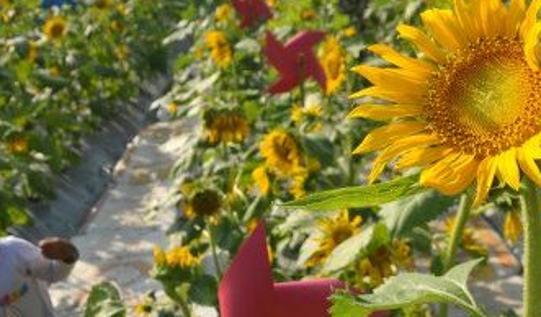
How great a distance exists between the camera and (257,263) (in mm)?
883

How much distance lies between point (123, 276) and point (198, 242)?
4.60ft

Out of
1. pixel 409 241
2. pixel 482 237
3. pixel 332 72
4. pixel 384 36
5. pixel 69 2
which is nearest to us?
pixel 409 241

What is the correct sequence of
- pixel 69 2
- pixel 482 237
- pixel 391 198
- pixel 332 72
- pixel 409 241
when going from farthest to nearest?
pixel 69 2 → pixel 482 237 → pixel 332 72 → pixel 409 241 → pixel 391 198

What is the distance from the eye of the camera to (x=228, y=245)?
2084mm

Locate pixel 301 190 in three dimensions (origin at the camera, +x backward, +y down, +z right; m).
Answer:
(-2.27, 0.08, 0.08)

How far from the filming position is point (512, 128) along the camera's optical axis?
877mm

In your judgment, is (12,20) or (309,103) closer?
(309,103)

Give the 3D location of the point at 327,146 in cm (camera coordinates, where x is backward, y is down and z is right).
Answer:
(-219, -3, 14)

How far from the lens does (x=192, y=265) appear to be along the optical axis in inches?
74.0

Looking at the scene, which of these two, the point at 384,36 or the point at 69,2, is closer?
the point at 384,36

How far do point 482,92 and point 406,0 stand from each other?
372 cm

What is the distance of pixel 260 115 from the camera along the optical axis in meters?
2.93

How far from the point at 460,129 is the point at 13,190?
10.4 ft

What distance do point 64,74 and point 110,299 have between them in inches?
152

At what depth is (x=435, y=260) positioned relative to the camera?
5.99 feet

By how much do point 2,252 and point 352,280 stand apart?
0.85 metres

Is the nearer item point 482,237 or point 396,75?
point 396,75

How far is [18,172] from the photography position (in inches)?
156

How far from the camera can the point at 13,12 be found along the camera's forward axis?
713cm

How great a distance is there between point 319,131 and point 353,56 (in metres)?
0.84

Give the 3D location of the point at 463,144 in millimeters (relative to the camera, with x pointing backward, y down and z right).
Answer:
(-903, -14, 199)

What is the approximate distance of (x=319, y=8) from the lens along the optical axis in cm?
421
